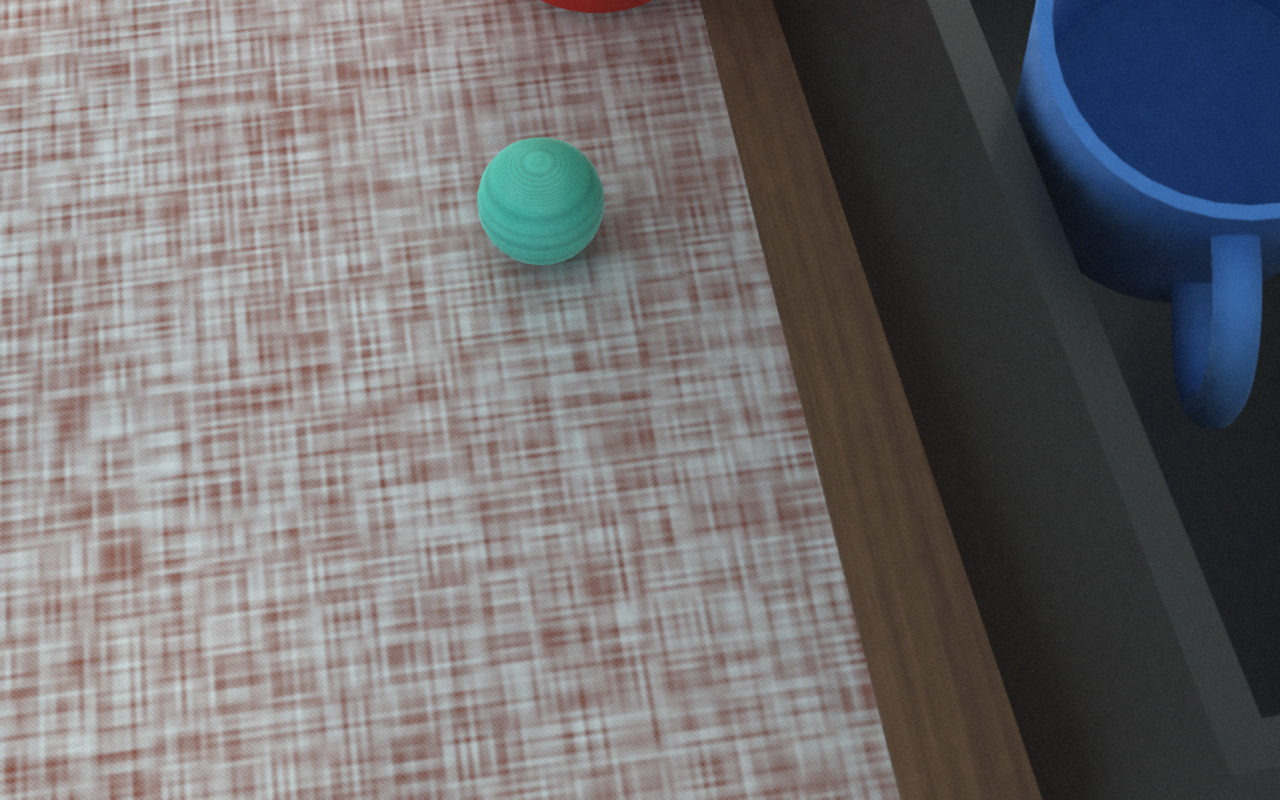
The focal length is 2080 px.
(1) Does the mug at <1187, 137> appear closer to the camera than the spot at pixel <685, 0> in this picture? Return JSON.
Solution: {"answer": true}
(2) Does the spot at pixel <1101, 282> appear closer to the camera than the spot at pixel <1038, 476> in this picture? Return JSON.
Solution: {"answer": false}
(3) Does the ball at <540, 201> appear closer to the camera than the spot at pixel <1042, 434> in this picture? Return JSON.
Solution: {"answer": false}
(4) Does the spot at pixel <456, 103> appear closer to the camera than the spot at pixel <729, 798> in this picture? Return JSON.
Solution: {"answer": false}
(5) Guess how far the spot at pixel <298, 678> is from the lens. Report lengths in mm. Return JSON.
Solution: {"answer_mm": 509}
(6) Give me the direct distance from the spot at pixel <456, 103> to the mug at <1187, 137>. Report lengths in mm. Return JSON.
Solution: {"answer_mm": 211}
